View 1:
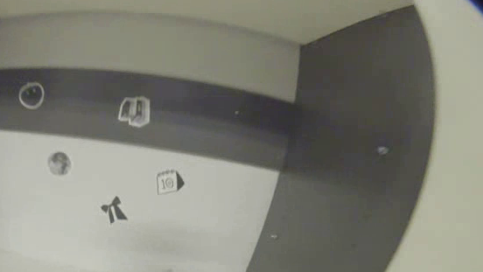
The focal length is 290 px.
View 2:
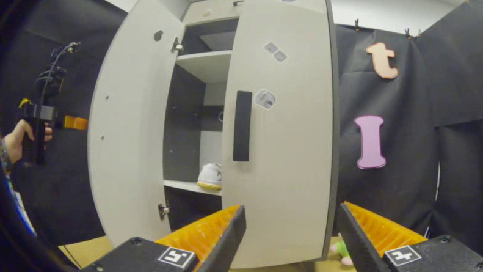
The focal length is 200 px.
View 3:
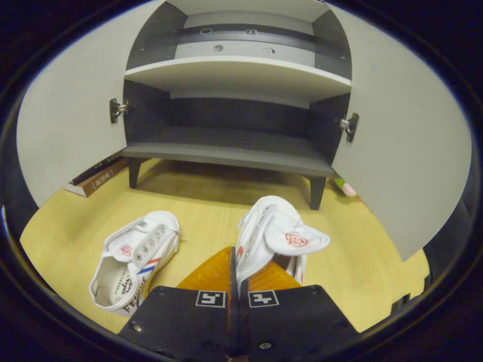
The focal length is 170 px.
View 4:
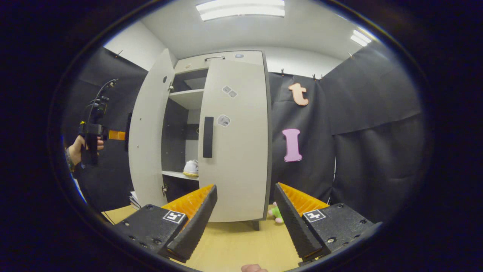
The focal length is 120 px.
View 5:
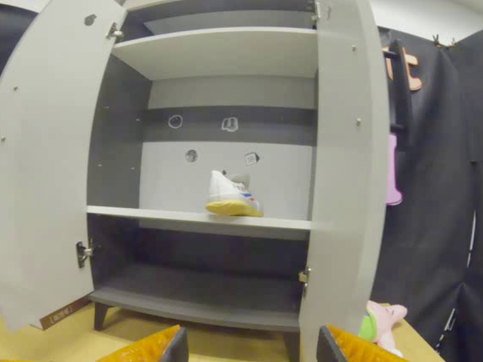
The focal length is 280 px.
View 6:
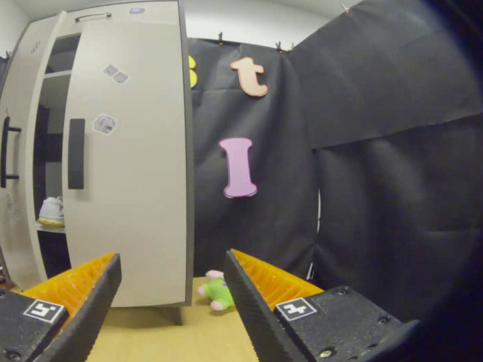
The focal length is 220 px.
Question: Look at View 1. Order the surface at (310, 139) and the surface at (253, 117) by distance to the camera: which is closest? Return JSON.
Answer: {"answer": "surface at (310, 139)"}

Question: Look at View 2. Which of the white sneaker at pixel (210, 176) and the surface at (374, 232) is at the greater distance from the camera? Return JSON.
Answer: {"answer": "white sneaker at pixel (210, 176)"}

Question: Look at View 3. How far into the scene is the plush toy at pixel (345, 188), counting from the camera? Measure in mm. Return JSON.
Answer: {"answer_mm": 367}

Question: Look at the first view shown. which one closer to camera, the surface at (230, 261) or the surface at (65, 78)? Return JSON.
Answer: {"answer": "surface at (65, 78)"}

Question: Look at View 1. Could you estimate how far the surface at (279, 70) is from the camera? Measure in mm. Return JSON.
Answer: {"answer_mm": 419}

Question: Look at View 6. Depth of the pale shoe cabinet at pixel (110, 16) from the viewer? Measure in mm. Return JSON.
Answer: {"answer_mm": 362}

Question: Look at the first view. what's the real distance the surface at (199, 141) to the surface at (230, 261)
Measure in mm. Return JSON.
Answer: {"answer_mm": 222}

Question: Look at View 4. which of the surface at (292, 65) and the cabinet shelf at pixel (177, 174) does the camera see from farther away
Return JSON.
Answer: {"answer": "surface at (292, 65)"}

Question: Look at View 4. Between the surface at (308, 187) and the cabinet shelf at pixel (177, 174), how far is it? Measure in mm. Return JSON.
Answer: {"answer_mm": 966}

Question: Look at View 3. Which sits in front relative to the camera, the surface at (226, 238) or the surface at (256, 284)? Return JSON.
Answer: {"answer": "surface at (256, 284)"}

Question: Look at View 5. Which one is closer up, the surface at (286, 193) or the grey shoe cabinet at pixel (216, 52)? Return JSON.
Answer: {"answer": "grey shoe cabinet at pixel (216, 52)"}

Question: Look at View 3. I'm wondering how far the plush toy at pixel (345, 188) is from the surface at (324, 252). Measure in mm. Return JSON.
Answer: {"answer_mm": 217}

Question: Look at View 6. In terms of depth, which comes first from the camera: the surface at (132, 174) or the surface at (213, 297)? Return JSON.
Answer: {"answer": "surface at (132, 174)"}

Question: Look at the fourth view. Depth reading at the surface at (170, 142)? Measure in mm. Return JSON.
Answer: {"answer_mm": 563}

